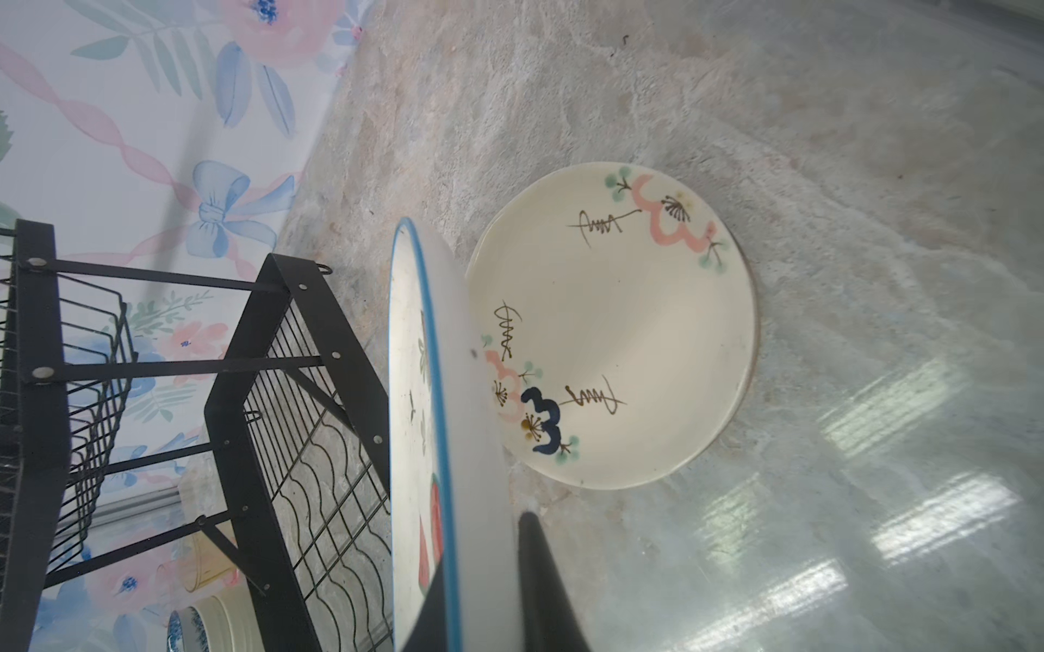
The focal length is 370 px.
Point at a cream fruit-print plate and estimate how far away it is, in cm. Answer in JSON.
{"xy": [610, 290], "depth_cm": 24.5}
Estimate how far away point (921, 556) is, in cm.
17.4
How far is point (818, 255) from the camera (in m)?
0.197
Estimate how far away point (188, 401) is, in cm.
70.0
